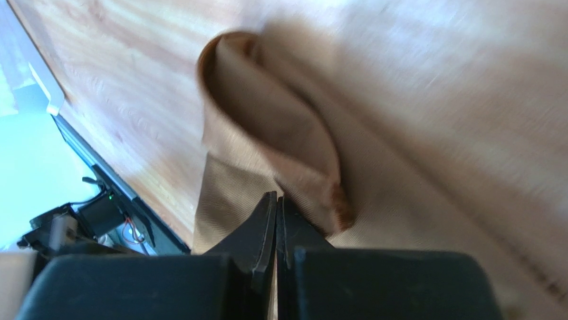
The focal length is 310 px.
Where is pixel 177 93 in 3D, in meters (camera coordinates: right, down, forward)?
(-0.073, -0.046, 0.209)

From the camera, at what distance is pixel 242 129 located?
0.445 ft

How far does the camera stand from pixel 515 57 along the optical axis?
0.076m

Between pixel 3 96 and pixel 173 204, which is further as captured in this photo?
pixel 3 96

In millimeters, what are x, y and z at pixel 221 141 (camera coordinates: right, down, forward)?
(-29, -9, 144)

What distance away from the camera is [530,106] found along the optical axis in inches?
3.11

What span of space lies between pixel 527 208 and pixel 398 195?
3.9 cm

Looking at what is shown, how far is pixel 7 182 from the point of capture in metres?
0.654

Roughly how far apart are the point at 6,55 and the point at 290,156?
0.462 m

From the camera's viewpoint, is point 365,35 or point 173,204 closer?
point 365,35

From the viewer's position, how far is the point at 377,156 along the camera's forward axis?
4.60 inches

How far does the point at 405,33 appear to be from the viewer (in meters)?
0.091

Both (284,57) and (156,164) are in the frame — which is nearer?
(284,57)

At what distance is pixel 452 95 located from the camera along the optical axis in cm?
9.0

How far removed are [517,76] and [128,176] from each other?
0.467 meters

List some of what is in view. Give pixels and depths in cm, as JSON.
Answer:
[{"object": "napkin", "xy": [276, 128], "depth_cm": 13.3}]

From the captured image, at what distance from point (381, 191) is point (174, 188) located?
24.7 centimetres

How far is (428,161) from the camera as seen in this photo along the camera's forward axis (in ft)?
0.347
